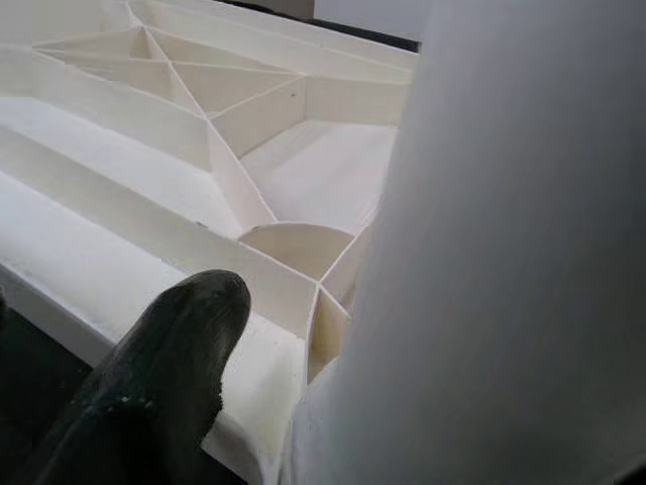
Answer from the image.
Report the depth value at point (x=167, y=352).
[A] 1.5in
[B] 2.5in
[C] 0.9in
B
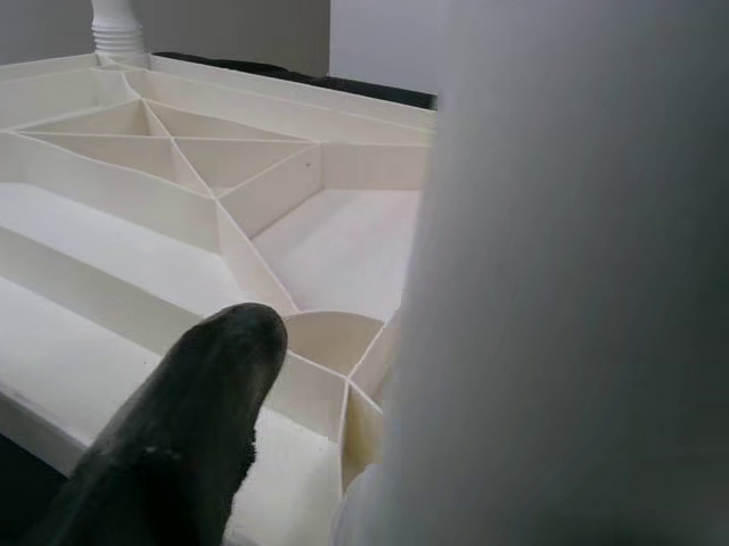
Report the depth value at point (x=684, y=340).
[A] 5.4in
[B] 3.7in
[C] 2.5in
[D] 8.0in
C
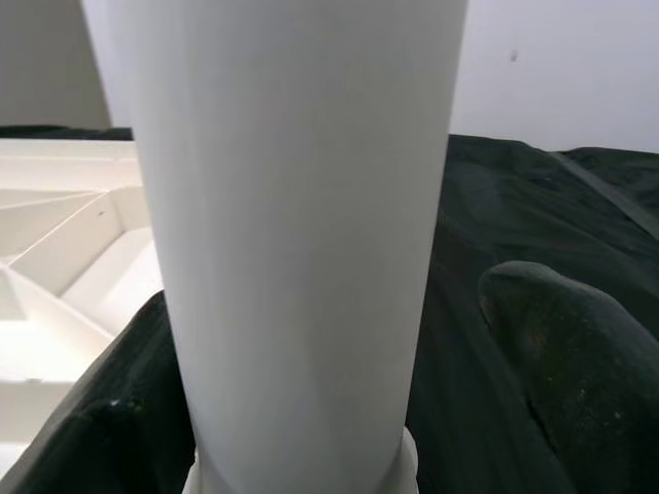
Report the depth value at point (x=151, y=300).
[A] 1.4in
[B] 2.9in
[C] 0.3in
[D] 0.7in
B
